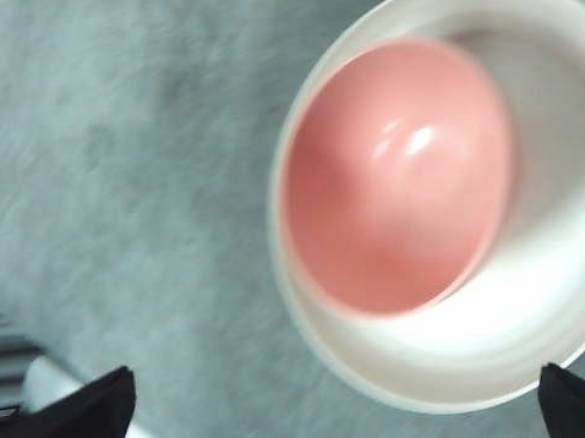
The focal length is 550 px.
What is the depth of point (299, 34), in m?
0.35
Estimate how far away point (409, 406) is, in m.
0.27
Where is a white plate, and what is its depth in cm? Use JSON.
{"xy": [562, 269], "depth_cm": 24.6}
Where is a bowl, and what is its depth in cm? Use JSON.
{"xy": [398, 160], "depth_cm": 29.7}
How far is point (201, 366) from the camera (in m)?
0.41
